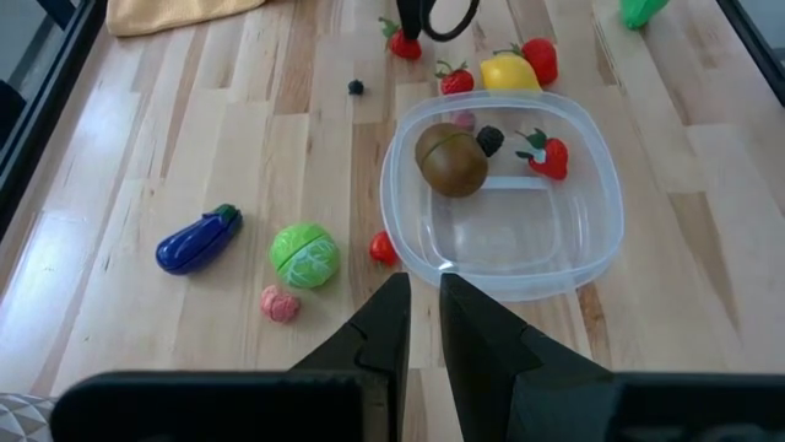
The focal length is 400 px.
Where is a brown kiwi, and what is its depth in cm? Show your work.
Location: (448, 151)
Opposite edges: (425, 176), (477, 143)
Span in the image = √((477 − 425)² + (176 − 143)²) = 62 px
True span ≈ 4.9 cm
Depth = focal length × true span ÷ span in the image = 400 × 4.9 ÷ 62 = 31.6 cm
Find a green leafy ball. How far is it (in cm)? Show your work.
Location: (303, 249)
Opposite edges: (290, 226), (319, 285)
Span in the image = √((319 − 290)² + (285 − 226)²) = 66 px
True span ≈ 5.0 cm
Depth = focal length × true span ÷ span in the image = 400 × 5.0 ÷ 66 = 30.3 cm
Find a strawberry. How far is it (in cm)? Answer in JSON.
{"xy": [401, 47], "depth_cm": 41.3}
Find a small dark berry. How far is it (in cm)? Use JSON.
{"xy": [488, 136], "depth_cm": 34.3}
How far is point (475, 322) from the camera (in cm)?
7.7
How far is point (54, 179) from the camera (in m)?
0.380
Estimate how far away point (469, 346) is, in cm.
8.0
